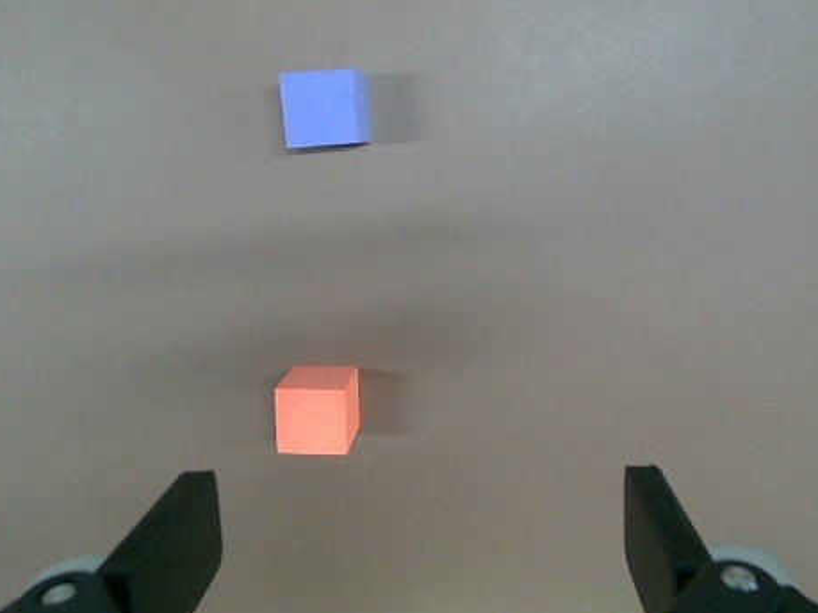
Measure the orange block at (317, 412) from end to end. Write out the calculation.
True size ≈ 7.6 cm
Edge pixels: (317, 367), (317, 453)
Size in the image = 453 - 367 = 86 px
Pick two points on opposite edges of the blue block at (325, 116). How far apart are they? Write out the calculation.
True size ≈ 5.8 cm
Edge pixels: (322, 71), (328, 144)
Size in the image = sqrt((328 - 322)^2 + (144 - 71)^2) = 73 px
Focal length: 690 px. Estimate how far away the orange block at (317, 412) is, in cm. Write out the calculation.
Distance = focal length * true size / size in the image = 690 * 7.6 / 86 = 61.0 cm
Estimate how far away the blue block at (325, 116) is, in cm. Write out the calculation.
Distance = focal length * true size / size in the image = 690 * 5.8 / 73 = 54.8 cm
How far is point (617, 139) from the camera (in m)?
0.606
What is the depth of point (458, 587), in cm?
68.5
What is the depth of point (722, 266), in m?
0.620
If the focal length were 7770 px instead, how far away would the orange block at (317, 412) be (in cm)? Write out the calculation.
Distance = focal length * true size / size in the image = 7770 * 7.6 / 86 = 686.7 cm
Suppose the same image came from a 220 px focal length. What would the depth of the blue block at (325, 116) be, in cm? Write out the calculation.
Distance = focal length * true size / size in the image = 220 * 5.8 / 73 = 17.5 cm
